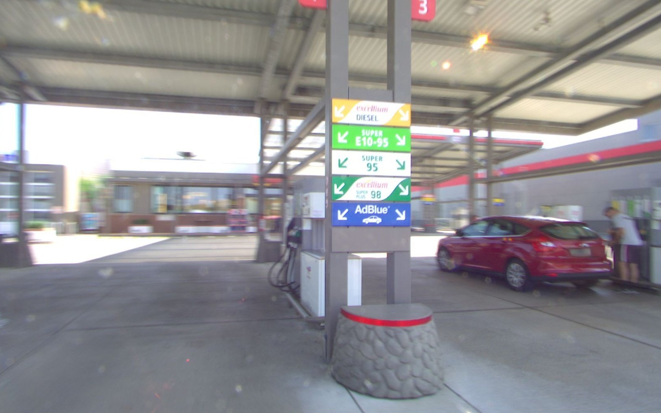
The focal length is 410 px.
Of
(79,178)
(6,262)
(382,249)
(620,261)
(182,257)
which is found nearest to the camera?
(382,249)

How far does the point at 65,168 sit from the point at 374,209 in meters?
23.1

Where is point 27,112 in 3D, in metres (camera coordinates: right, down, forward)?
(-7.98, -2.37, 10.36)

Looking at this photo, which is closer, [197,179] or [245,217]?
[197,179]

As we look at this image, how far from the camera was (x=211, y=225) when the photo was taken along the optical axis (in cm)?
2527

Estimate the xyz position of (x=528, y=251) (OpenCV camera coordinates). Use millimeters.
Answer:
(3779, 839, 8008)

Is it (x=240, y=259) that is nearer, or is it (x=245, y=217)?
(x=240, y=259)

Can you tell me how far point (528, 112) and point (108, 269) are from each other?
1447cm

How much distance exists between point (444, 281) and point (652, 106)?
1028 centimetres

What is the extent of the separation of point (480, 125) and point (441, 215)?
41186mm

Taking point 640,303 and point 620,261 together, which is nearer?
point 640,303

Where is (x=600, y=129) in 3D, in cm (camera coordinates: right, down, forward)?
(1008, -278, 1584)

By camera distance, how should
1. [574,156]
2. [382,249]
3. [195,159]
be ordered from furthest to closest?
[574,156] → [195,159] → [382,249]

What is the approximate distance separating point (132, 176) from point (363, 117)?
77.3ft

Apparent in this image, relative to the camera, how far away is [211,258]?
12.9 metres

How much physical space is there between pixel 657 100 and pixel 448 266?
967 centimetres

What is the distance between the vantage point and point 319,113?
15.6 feet

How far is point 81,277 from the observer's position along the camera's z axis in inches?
344

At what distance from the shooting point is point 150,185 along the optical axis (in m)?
24.5

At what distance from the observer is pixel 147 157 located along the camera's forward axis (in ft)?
87.9

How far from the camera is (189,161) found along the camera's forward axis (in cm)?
2509

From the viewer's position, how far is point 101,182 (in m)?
23.6

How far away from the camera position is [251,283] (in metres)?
8.52
